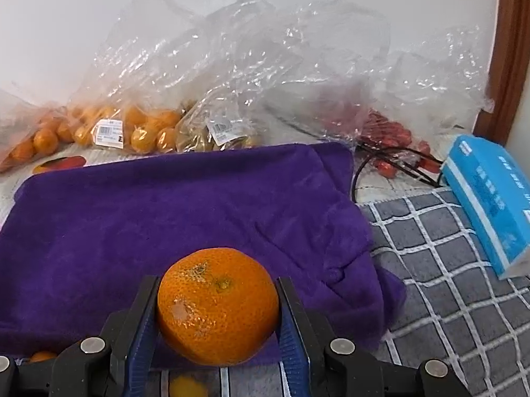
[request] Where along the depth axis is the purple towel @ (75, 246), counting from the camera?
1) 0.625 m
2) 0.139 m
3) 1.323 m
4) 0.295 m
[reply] 4
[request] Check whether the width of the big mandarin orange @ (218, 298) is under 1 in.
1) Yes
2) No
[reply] 2
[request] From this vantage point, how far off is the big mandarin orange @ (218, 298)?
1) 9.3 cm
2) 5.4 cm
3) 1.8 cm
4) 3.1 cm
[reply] 1
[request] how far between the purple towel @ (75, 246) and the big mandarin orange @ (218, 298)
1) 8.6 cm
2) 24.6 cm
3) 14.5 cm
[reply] 2
